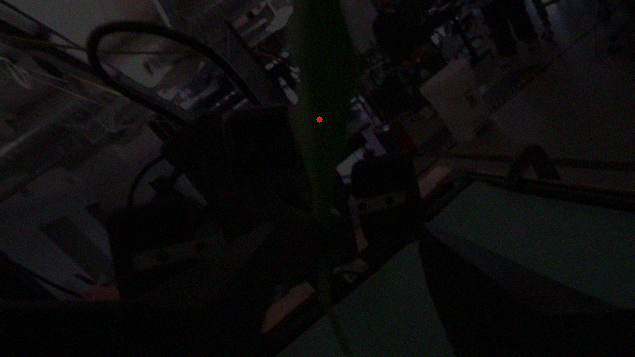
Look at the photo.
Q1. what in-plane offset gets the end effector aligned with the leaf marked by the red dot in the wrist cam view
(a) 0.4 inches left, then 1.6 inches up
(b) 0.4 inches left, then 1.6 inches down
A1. (a)

